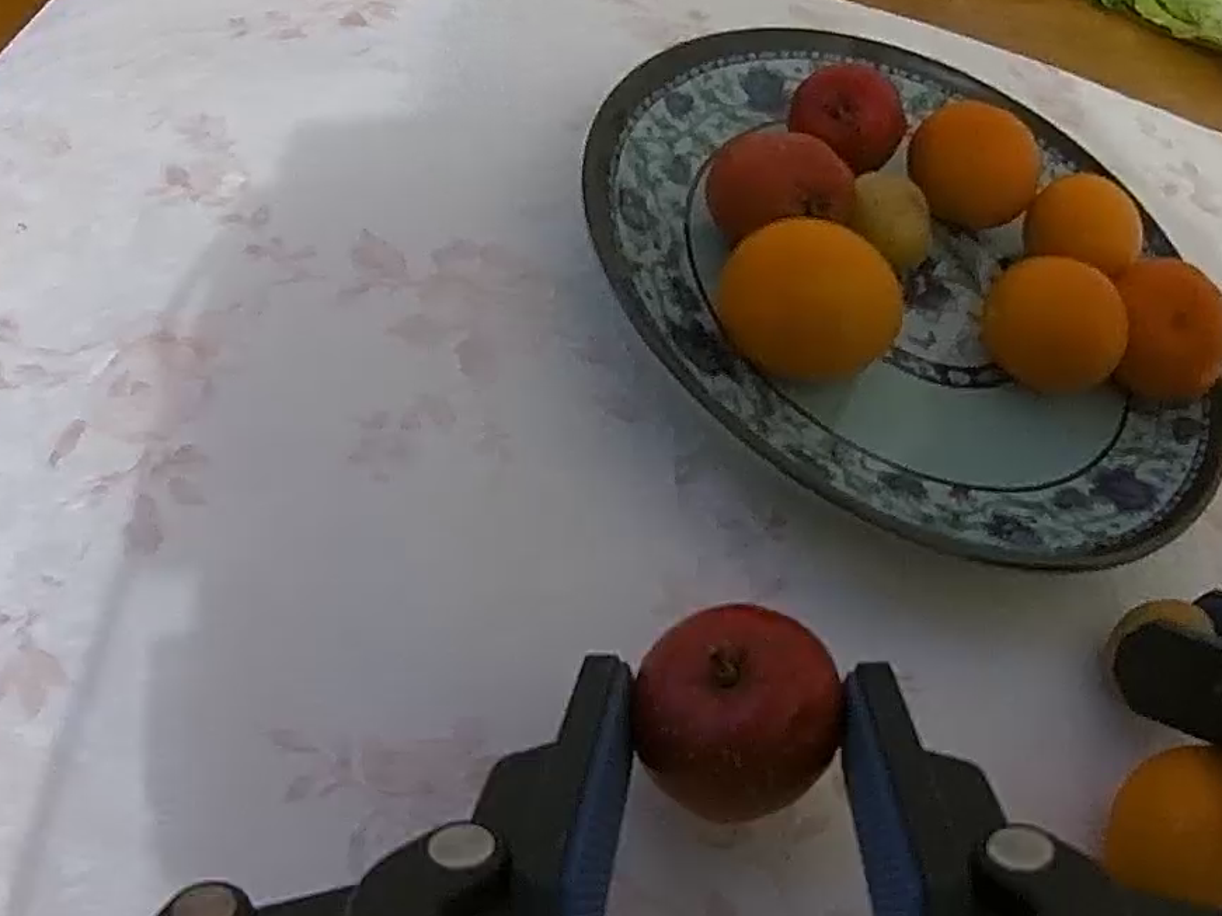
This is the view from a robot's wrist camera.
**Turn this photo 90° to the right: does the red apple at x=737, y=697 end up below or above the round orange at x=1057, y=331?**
Above

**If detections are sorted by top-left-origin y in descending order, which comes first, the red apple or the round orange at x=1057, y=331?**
The red apple

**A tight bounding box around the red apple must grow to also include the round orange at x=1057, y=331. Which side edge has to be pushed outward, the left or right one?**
Right

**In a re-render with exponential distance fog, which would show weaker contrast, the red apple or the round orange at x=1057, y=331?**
The round orange

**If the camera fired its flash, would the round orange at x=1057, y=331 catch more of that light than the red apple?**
No

